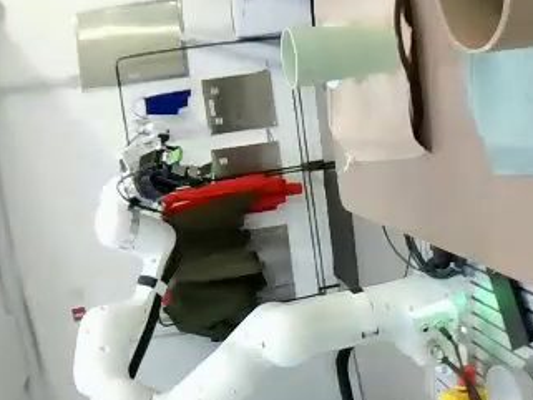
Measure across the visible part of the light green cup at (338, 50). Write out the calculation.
Actual size ~ 7.4 cm
Endpoints: (335, 26), (343, 79)
Apparent size = sqrt((343 - 335)**2 + (79 - 26)**2) = 54 px
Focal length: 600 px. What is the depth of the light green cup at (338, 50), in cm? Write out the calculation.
Depth = focal length * actual size / apparent size = 600 * 7.4 / 54 = 82.2 cm
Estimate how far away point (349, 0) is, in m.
0.918
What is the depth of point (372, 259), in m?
3.871
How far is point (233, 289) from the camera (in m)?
4.382
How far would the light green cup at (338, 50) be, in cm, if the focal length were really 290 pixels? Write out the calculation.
Depth = focal length * actual size / apparent size = 290 * 7.4 / 54 = 39.7 cm
